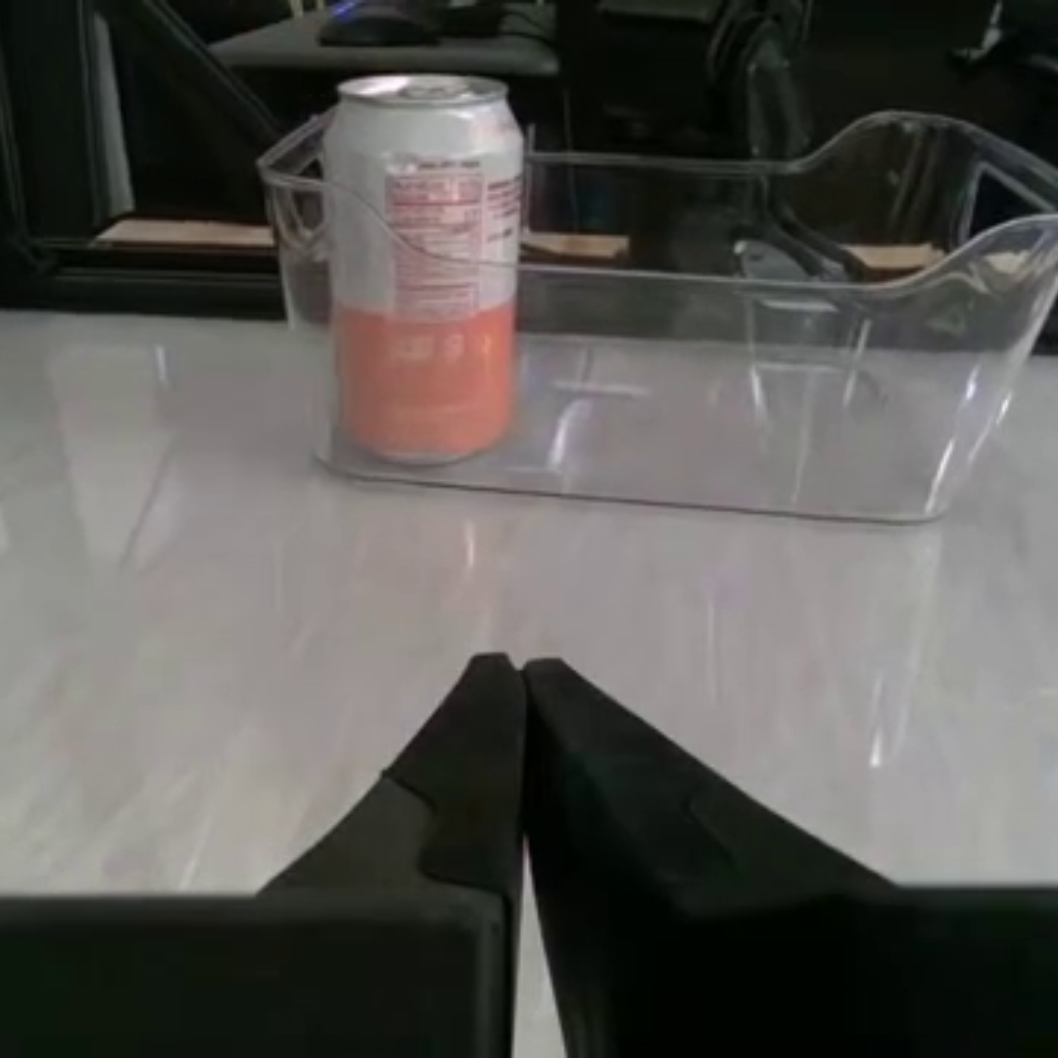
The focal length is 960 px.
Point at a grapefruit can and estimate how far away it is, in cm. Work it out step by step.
Position in the image: (424, 145)
Edges: (330, 268), (512, 268)
Size in pixels = 512 - 330 = 182 px
Physical size ≈ 5.7 cm
Distance from the camera = focal length × physical size / size in pixels = 960 × 5.7 / 182 = 30.1 cm
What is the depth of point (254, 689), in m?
0.25
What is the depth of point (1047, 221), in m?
0.25
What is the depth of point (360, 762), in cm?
23.0
